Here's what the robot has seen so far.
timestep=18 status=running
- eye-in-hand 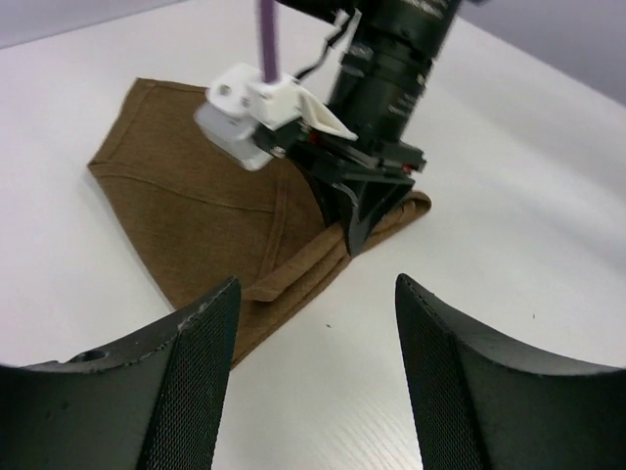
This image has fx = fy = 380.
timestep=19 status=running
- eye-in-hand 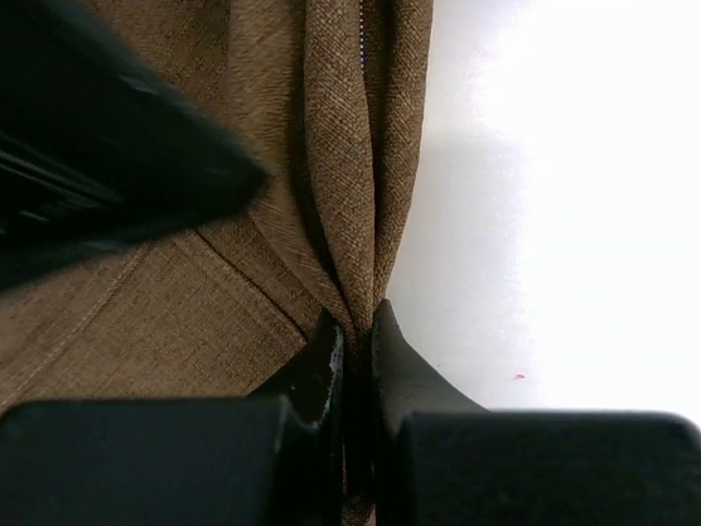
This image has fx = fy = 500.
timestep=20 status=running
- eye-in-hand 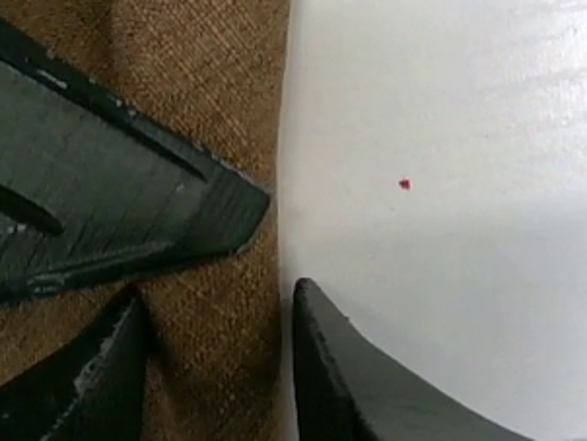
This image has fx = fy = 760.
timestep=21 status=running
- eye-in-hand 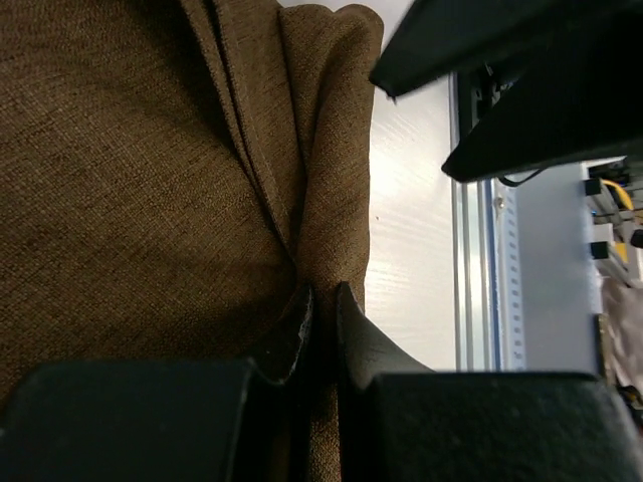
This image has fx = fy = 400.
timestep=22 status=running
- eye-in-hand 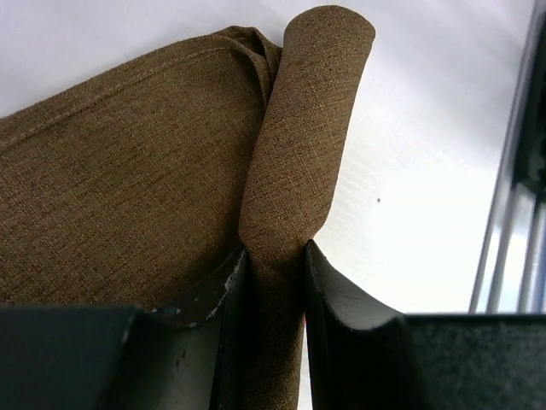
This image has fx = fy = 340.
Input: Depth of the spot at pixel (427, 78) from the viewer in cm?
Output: It's about 23.5 centimeters away.
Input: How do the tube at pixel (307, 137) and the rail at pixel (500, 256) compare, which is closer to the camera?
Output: Going with the tube.
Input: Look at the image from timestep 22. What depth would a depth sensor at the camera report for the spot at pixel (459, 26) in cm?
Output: The camera is 26.2 centimeters from the spot at pixel (459, 26).
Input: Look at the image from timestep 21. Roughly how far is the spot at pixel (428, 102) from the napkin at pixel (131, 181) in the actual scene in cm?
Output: My estimate is 21.9 centimeters.
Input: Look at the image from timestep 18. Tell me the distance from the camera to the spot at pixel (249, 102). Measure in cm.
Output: Approximately 18.4 centimeters.
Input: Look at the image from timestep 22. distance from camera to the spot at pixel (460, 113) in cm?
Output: I'd say 24.4 centimeters.
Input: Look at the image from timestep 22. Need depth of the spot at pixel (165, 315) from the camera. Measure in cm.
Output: The camera is 7.4 centimeters from the spot at pixel (165, 315).
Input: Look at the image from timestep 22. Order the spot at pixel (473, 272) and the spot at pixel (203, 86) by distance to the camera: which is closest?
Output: The spot at pixel (203, 86) is in front.
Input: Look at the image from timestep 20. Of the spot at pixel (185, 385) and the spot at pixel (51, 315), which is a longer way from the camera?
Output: The spot at pixel (51, 315), I'd say.
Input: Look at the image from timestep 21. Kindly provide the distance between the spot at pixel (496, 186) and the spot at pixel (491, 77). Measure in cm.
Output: Looks like 9.1 centimeters.
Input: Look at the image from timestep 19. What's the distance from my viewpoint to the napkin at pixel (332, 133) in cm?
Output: That's 11.4 centimeters.
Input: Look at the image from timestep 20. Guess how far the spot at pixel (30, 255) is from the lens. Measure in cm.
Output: 11.7 centimeters from the camera.
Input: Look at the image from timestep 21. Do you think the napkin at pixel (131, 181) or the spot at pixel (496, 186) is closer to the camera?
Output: The napkin at pixel (131, 181) is closest.
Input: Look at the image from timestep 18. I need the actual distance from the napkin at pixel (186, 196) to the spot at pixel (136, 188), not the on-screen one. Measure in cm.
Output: Close to 4.6 centimeters.
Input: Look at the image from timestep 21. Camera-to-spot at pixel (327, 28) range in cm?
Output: 16.6 centimeters, roughly.
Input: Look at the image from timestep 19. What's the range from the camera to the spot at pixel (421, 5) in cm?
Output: It's about 12.1 centimeters away.
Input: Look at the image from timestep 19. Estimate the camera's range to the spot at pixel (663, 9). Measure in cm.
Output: The depth is 11.7 centimeters.
